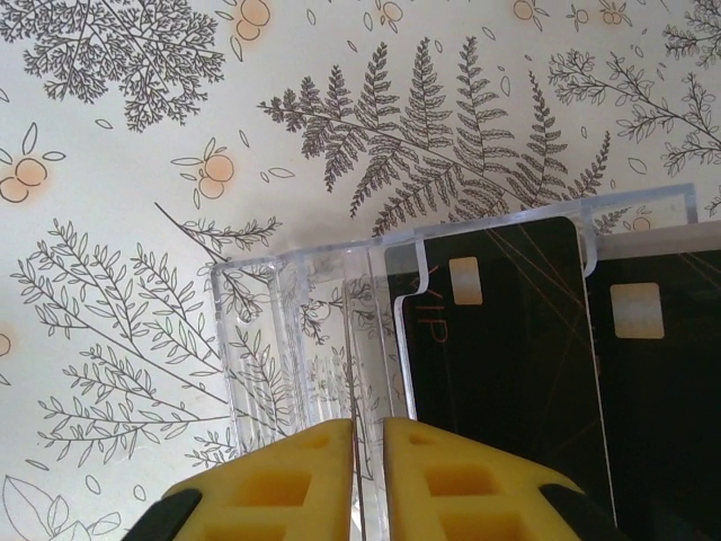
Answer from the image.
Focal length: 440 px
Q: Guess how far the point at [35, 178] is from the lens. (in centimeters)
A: 14.7 centimeters.
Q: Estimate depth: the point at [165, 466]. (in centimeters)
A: 15.5 centimeters.
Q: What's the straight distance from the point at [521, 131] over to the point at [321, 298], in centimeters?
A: 10.7 centimeters.
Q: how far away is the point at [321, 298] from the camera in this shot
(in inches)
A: 6.5 inches.
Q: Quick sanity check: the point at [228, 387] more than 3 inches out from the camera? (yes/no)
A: Yes.
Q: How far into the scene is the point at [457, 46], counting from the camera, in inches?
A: 7.0 inches.
